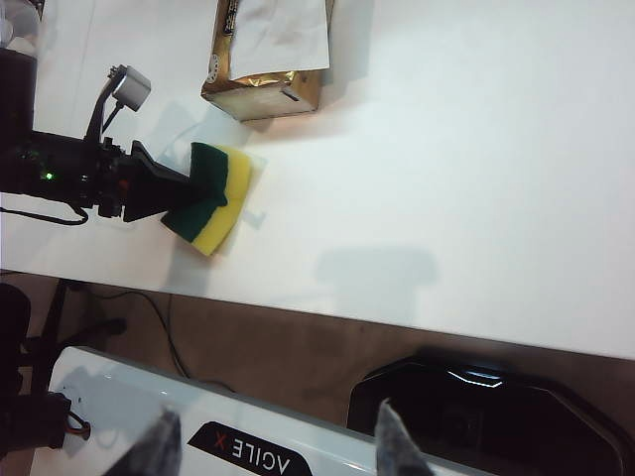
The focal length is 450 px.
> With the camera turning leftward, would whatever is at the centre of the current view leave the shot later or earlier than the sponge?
Earlier
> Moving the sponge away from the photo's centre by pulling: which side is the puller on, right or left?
Left
